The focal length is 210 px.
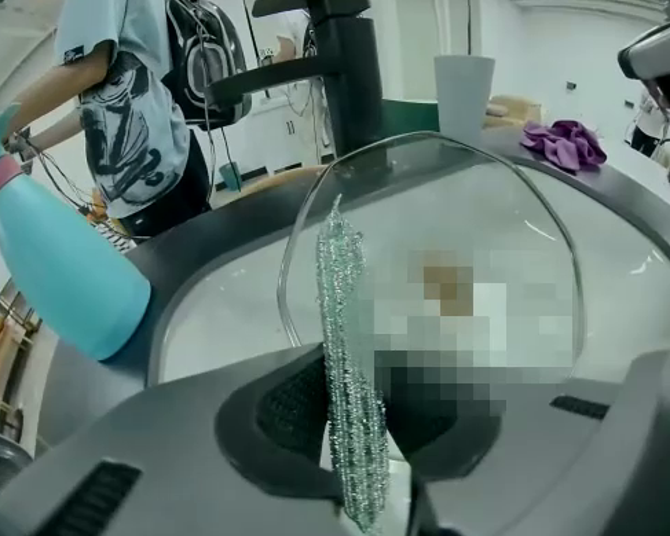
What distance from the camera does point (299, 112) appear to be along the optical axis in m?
1.69

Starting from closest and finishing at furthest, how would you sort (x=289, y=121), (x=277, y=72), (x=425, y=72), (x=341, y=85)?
(x=277, y=72), (x=341, y=85), (x=289, y=121), (x=425, y=72)

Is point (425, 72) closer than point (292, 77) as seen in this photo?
No

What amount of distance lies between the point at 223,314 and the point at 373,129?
221 mm

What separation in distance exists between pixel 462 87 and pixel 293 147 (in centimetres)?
208.5

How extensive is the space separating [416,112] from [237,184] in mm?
2339

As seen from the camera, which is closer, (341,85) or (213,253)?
(341,85)

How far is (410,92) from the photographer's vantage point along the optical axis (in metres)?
2.29

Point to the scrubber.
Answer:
[352,367]

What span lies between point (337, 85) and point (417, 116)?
265.0 cm

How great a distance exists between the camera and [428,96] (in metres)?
2.39

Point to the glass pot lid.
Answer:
(461,195)

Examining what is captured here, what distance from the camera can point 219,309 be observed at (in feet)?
0.50

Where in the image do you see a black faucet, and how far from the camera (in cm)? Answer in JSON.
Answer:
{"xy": [329, 62], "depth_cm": 12.3}

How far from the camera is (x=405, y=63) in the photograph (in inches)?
77.42

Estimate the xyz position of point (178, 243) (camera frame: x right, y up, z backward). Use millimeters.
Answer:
(-182, 23, -210)

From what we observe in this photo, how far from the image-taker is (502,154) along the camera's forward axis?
0.22 m

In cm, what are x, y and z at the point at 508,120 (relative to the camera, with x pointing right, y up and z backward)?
(183.0, 151.6, -140.9)

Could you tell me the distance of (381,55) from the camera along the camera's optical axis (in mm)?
1844

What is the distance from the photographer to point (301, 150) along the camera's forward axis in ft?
6.47
